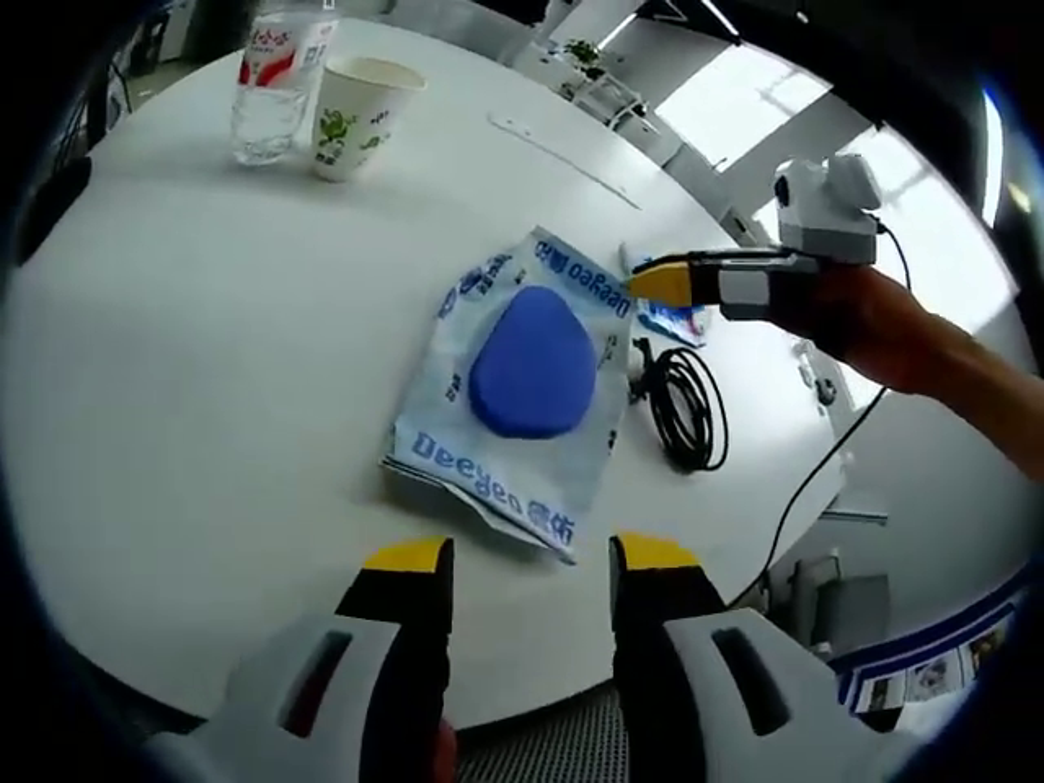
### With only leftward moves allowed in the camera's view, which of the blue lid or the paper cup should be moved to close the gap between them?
the blue lid

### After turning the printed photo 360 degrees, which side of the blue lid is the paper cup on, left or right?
left

